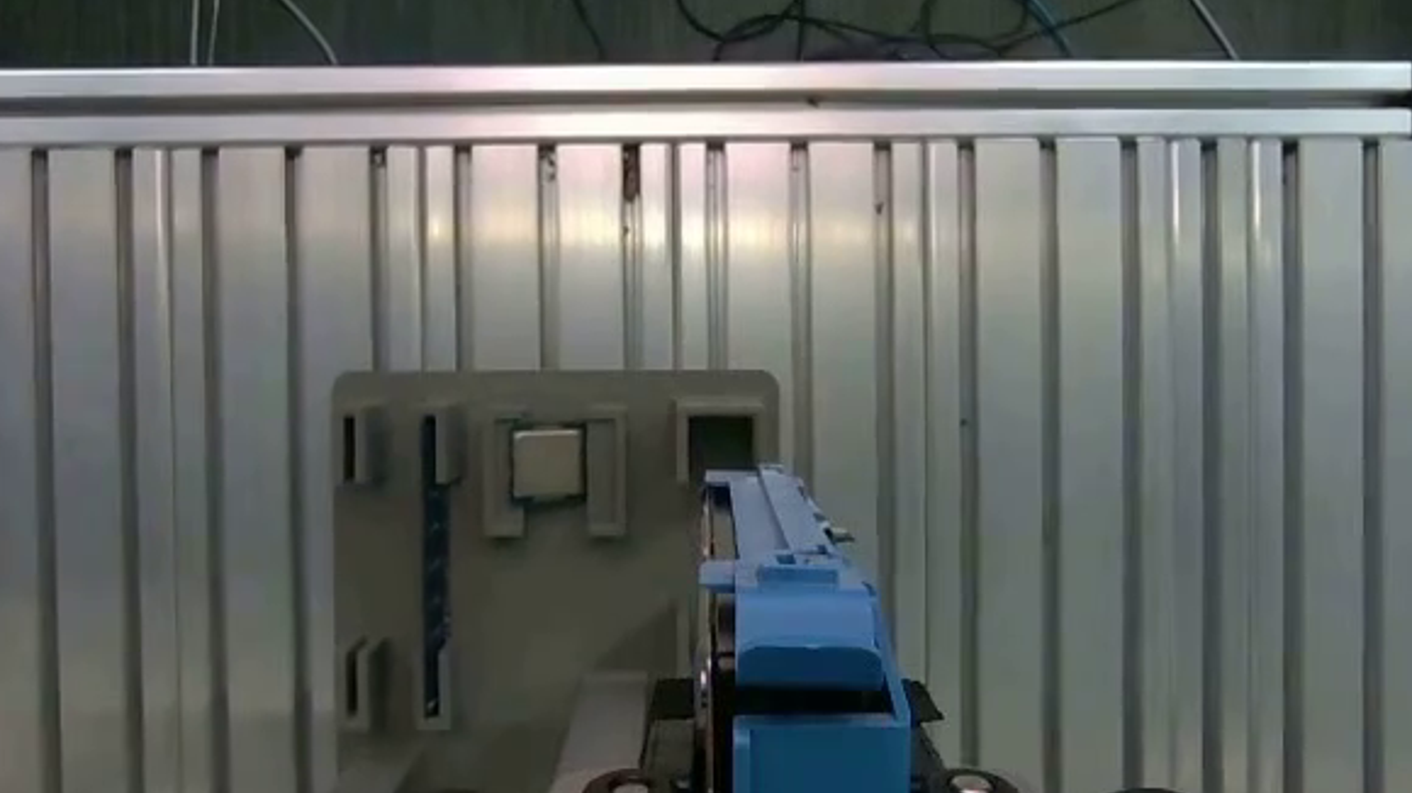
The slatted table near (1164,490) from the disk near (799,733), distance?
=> 41.1cm
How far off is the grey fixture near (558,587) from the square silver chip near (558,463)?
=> 5.9cm
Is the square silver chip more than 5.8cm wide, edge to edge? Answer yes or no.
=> no
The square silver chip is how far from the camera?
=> 44.4cm
